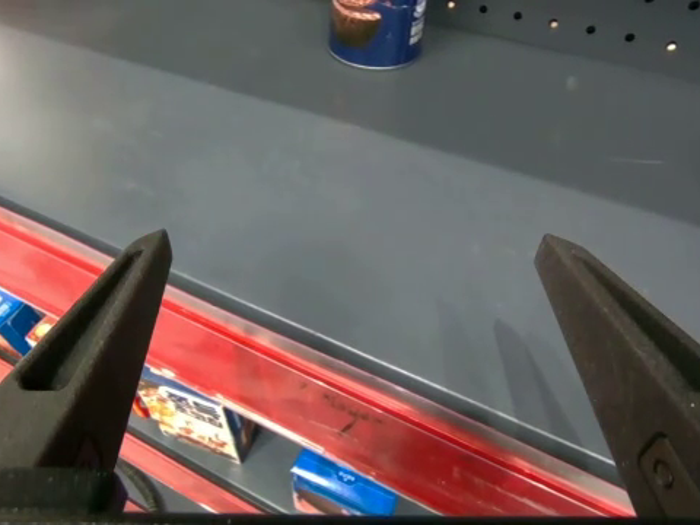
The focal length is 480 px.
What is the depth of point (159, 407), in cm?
51.9
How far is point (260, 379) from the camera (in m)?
0.20
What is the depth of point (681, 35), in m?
0.32
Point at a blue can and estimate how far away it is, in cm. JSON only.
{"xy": [376, 29], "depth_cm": 30.0}
